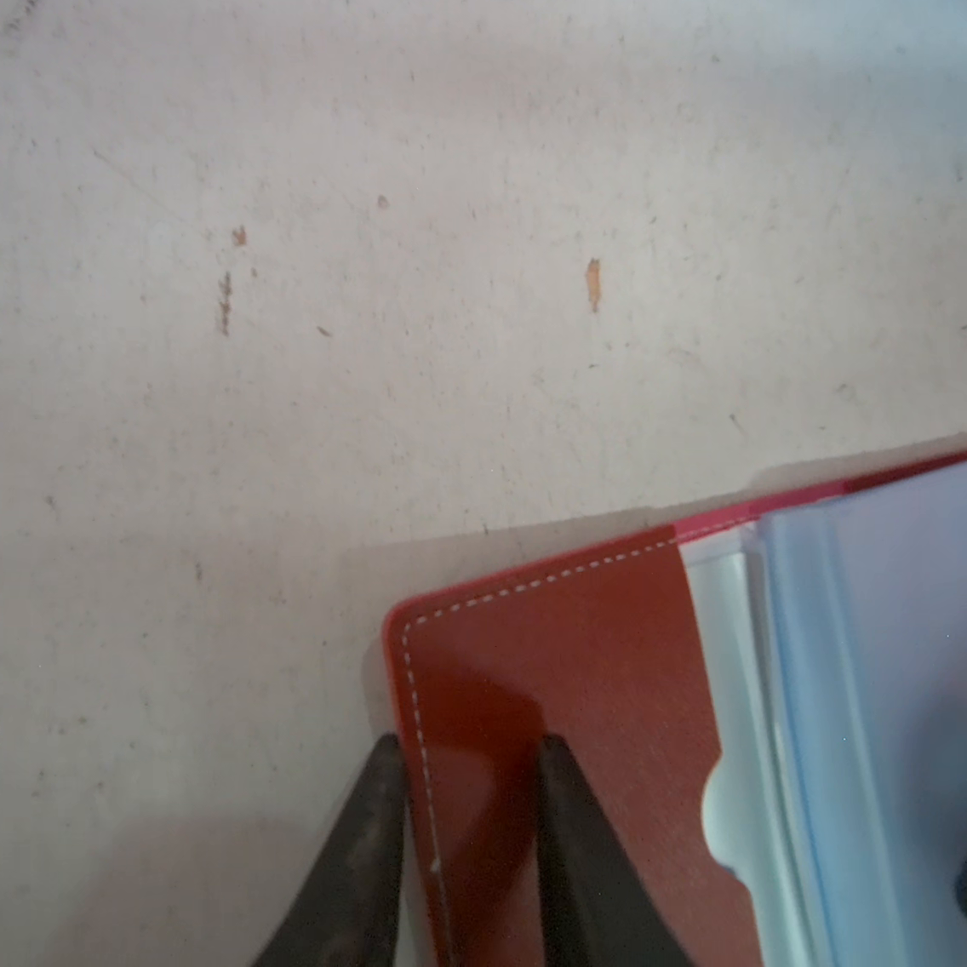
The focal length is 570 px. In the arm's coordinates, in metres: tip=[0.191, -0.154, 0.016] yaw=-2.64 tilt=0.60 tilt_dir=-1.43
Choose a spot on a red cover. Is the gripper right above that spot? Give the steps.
Red cover: pixel (604, 654)
Spot straight below the gripper: (463, 771)
Offset right in the image: about 0.025 m
Offset up in the image: about 0.017 m
Image right, in the arm's axes = (cos(yaw), sin(yaw)) = (cos(-2.64), sin(-2.64)) = (-0.877, -0.481)
Image up, in the arm's axes = (-sin(yaw), cos(yaw)) = (0.481, -0.877)
Move = offset right * image right + offset up * image up = 0.025 * (-0.877, -0.481) + 0.017 * (0.481, -0.877) = (-0.014, -0.027) m
Target = tip + move = (0.191, -0.154) + (-0.014, -0.027) = (0.177, -0.181) m
Length of the move = sqrt((-0.014)^2 + (-0.027)^2) = 0.030 m
Lined up (within 0.02 m)? 0.030 >= 0.02, so no
